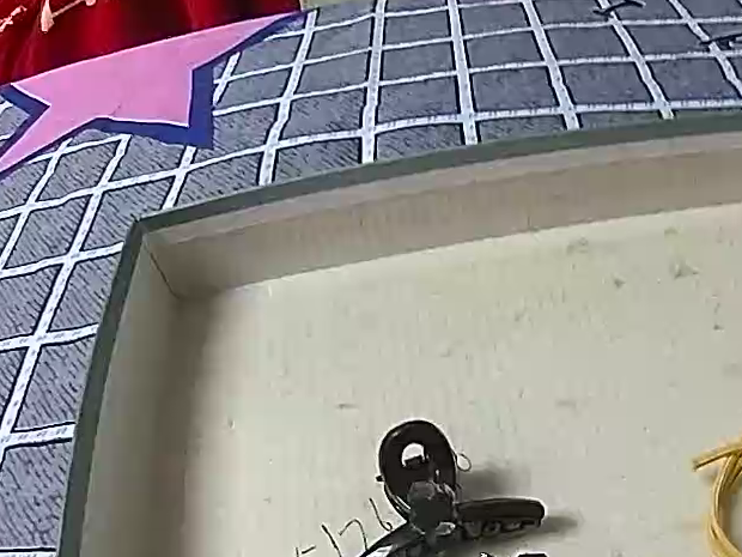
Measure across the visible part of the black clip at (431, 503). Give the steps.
Actual span ≈ 2.8 cm
Edge pixels: (403, 422), (447, 548)
Apparent span = √((447 − 403)² + (548 − 422)²) = 133 px
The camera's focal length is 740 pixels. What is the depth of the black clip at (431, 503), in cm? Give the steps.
Distance from the camera = focal length × actual span ÷ apparent span = 740 × 2.8 ÷ 133 = 15.6 cm
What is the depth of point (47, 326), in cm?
23.1
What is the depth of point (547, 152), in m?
0.209
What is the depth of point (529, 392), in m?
0.190
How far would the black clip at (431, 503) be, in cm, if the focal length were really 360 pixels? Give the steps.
Distance from the camera = focal length × actual span ÷ apparent span = 360 × 2.8 ÷ 133 = 7.6 cm
